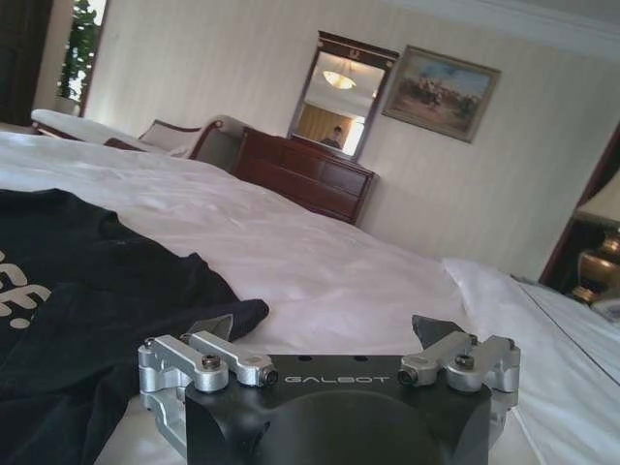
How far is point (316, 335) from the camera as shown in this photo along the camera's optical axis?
483 mm

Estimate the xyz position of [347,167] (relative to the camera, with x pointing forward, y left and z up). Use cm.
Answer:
(301.2, -33.1, 54.3)

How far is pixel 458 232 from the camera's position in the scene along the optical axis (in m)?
3.300

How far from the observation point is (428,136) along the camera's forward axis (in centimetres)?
327.8

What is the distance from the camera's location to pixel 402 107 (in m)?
3.294

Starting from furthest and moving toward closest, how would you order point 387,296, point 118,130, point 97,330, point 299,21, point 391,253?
1. point 118,130
2. point 299,21
3. point 391,253
4. point 387,296
5. point 97,330

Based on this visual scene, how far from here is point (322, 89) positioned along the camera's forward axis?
11.262 ft

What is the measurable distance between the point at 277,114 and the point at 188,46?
1.175m

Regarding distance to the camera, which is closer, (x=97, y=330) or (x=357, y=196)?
(x=97, y=330)

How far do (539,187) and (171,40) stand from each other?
3694mm

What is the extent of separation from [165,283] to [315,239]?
0.574 m

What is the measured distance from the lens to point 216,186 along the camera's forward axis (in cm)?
121.8

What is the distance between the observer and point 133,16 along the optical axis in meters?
3.869

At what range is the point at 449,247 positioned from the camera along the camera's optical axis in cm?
333.3

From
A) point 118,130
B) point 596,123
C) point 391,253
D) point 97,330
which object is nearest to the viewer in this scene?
point 97,330

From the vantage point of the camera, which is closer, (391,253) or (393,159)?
(391,253)

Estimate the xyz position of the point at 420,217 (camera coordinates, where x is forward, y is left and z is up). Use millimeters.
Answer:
(3370, -1025, 160)

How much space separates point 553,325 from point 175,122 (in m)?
3.856

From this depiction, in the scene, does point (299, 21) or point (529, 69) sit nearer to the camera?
point (529, 69)

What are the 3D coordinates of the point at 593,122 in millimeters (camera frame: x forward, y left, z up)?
(2949, -2261, 889)

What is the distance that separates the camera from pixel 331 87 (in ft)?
11.185

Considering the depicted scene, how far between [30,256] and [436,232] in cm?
328.4

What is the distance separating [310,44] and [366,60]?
0.555 meters
